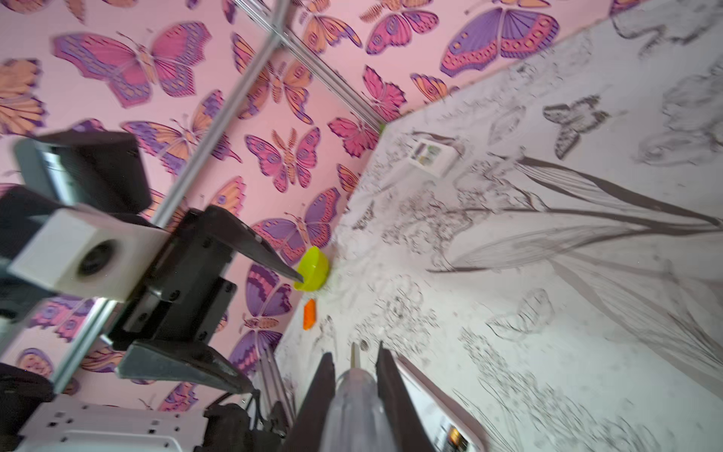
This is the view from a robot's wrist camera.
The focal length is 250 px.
Input: Estimate the true distance between the remote control at pixel (441, 415) and point (286, 81). Report lengths in millimeters. Leave out the unit.
Output: 778
Input: Point (91, 223) is how far from point (523, 100) (millimeters)? Leave out the unit.
Output: 497
Input: depth of point (441, 416)
Report lengths in millimeters. Leave out the unit.
Output: 270
Input: Let me check the distance from point (441, 416) to point (335, 279). Report lengths in millimeters. Leave out the unit.
Output: 365
Input: Along the camera's optical axis, how much farther is point (523, 100) than point (91, 223) (millimeters)? Leave out the unit.
Output: 271
